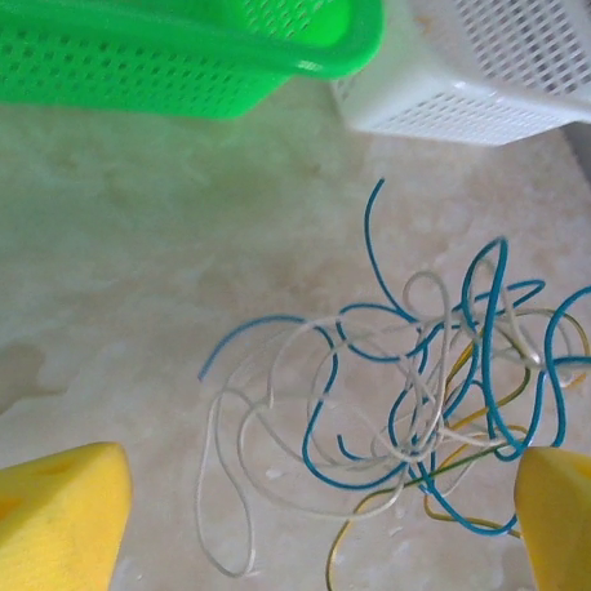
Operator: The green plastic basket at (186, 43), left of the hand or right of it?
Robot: left
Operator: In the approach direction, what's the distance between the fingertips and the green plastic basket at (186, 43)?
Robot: 5.6in
